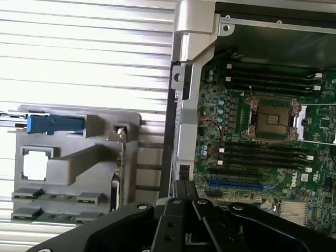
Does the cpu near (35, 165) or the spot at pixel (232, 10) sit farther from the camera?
The cpu near (35, 165)

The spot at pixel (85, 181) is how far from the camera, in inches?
14.2 in

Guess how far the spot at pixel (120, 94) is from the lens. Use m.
0.363 m

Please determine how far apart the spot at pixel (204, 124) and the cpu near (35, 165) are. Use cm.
29.5 cm

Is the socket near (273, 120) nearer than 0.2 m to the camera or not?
No

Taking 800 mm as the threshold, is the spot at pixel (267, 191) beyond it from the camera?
No

